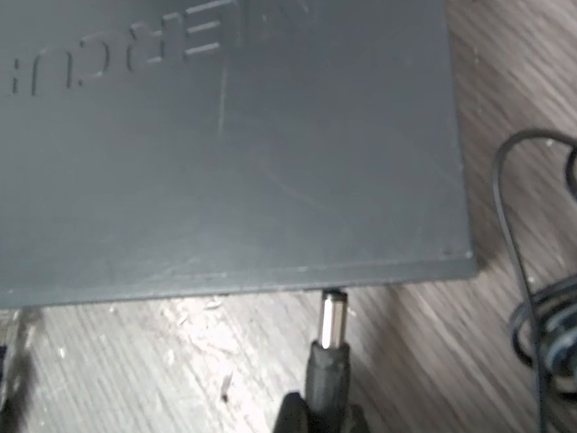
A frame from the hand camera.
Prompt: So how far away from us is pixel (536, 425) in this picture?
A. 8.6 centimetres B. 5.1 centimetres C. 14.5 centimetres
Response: A. 8.6 centimetres

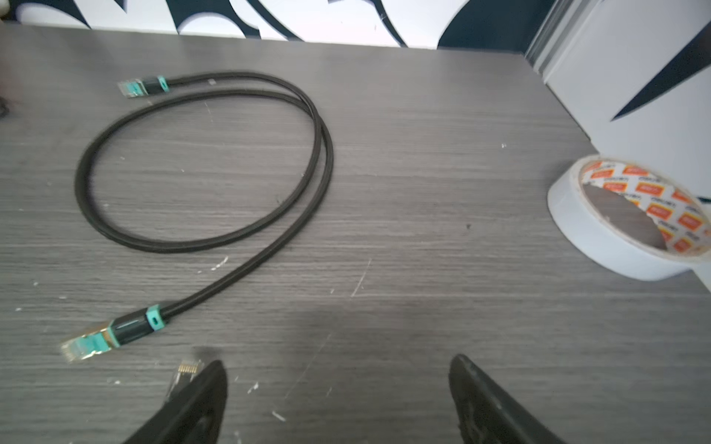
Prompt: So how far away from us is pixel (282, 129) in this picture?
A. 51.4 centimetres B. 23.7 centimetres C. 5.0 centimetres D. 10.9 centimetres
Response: B. 23.7 centimetres

